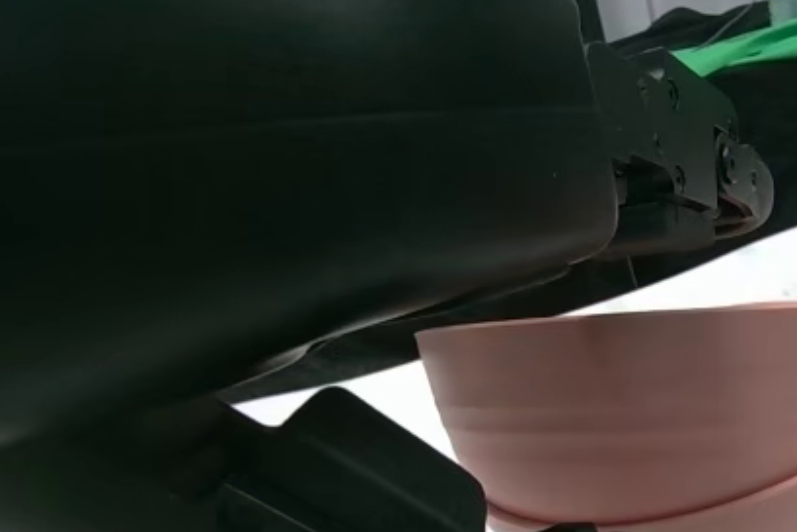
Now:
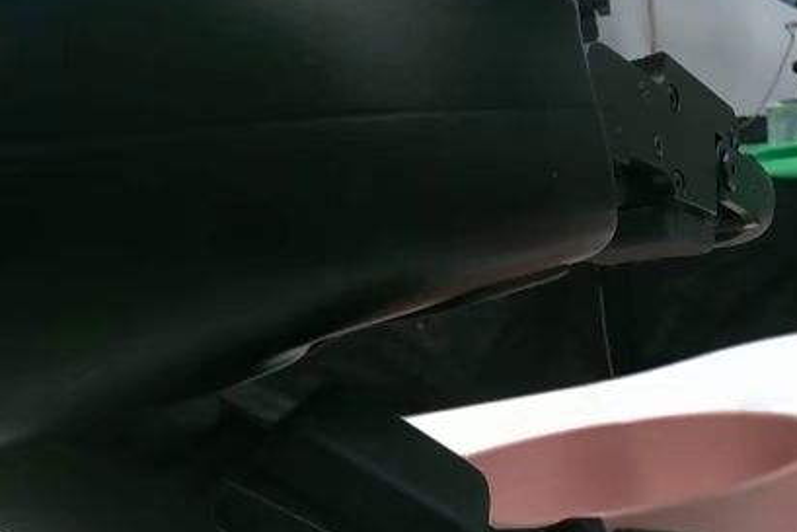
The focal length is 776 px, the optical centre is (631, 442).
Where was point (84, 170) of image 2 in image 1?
on the gripper
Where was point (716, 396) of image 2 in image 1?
[751, 289]
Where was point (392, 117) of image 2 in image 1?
on the gripper
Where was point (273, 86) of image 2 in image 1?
on the gripper
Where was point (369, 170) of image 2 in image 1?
on the gripper
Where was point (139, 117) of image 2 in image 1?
on the gripper
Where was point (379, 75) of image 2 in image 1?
on the gripper
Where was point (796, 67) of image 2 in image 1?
out of view
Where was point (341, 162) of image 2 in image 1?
on the gripper
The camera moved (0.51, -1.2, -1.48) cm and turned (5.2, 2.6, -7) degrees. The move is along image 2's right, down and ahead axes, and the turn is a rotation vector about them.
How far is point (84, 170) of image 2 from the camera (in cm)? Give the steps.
In image 1: it moves with the camera, so can't triangulate
Depth ≈ 5.3 cm
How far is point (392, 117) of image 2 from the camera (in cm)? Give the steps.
In image 1: it moves with the camera, so can't triangulate
Depth ≈ 6.7 cm
